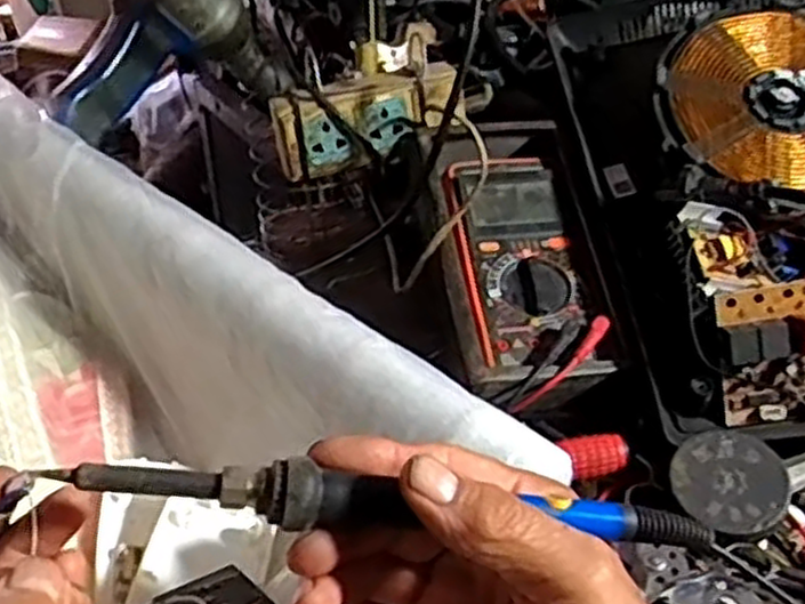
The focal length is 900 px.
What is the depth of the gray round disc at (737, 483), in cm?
46.0
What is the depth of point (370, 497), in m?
0.28
